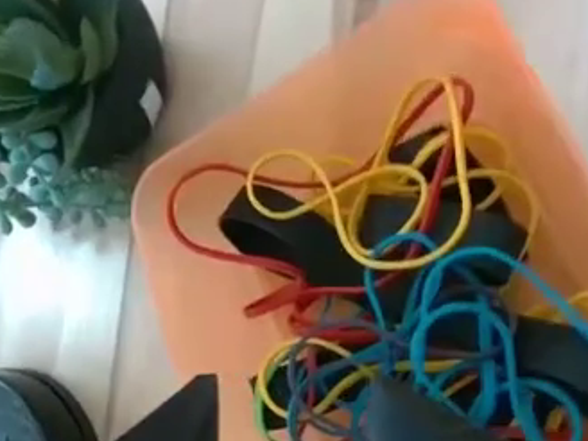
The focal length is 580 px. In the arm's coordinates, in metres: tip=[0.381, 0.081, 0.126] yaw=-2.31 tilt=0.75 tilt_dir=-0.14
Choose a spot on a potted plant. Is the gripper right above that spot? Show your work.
Potted plant: at (45, 72)
Going straight down, the gripper lands at: (423, 421)
Offset right in the picture ≈ -0.097 m
Offset up in the picture ≈ 0.115 m
Picture right, in the arm's axes = (cos(yaw), sin(yaw)) = (cos(-2.31), sin(-2.31)) = (-0.674, -0.739)
Picture up, in the arm's axes = (-sin(yaw), cos(yaw)) = (0.739, -0.674)
Move = offset right · picture right + offset up · picture up = -0.097 · (-0.674, -0.739) + 0.115 · (0.739, -0.674) = (0.150, -0.006) m
New position = tip + move = (0.381, 0.081) + (0.150, -0.006) = (0.531, 0.075) m
Distance to move = √(0.150² + (-0.006)²) = 0.150 m
Lined up (within 0.02 m)? 0.150 ≥ 0.02, so no
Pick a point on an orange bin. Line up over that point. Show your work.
Orange bin: at (440, 34)
Going straight down, the gripper lands at: (423, 421)
Offset right in the picture ≈ 0.026 m
Offset up in the picture ≈ 0.109 m
Picture right, in the arm's axes = (cos(yaw), sin(yaw)) = (cos(-2.31), sin(-2.31)) = (-0.674, -0.739)
Picture up, in the arm's axes = (-sin(yaw), cos(yaw)) = (0.739, -0.674)
Move = offset right · picture right + offset up · picture up = 0.026 · (-0.674, -0.739) + 0.109 · (0.739, -0.674) = (0.063, -0.093) m
New position = tip + move = (0.381, 0.081) + (0.063, -0.093) = (0.444, -0.012) m
Distance to move = √(0.063² + (-0.093)²) = 0.112 m
Lined up before the move (within 0.02 m)? 0.112 ≥ 0.02, so no
